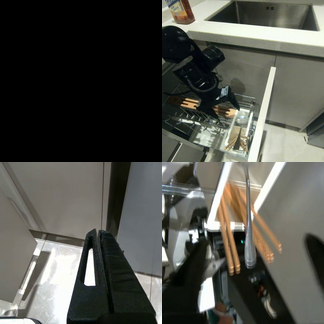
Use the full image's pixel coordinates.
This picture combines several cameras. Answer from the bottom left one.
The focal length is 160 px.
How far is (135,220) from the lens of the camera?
0.47 metres

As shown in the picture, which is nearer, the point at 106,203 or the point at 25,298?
the point at 106,203

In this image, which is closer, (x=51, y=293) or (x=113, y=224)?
(x=113, y=224)

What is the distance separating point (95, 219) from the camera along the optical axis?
650 mm

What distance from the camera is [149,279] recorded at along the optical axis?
847 mm

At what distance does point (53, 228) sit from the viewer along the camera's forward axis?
825 millimetres

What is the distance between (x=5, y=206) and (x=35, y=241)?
12.83 inches

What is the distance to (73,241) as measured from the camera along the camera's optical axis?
2.998 ft

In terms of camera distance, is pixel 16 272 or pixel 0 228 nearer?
pixel 0 228

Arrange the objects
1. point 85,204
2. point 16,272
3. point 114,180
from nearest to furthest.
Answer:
point 114,180 < point 85,204 < point 16,272

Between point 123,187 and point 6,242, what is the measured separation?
46.4 centimetres

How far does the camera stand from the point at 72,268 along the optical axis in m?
0.85

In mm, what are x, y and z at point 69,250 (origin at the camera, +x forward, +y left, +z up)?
(889, 64, -40)

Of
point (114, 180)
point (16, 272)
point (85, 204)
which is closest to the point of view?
point (114, 180)

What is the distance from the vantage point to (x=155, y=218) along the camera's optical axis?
0.43 meters

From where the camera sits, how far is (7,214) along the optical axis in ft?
1.90

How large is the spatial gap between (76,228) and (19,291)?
1.457 ft

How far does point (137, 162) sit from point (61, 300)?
0.70 m

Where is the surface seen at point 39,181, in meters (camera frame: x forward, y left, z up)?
(0.531, 0.137, 0.202)

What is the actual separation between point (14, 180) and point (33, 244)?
378mm

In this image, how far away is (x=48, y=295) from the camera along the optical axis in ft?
2.69

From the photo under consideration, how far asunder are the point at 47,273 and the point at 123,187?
2.041ft

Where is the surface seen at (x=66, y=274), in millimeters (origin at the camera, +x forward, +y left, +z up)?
(846, 73, -162)
